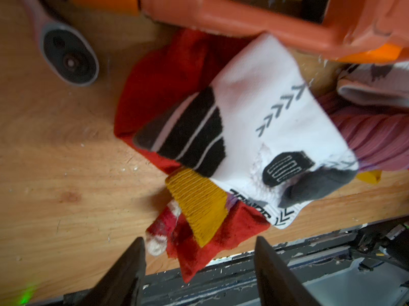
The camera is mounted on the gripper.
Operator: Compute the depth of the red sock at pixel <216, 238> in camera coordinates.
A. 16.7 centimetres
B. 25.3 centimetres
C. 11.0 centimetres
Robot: A.
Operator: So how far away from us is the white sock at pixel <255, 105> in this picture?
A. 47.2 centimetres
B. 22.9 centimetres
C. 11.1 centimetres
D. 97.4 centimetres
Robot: C.
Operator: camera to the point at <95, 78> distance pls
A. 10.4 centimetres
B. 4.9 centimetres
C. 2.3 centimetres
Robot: A.
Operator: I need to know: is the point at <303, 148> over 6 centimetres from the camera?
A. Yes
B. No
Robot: A.
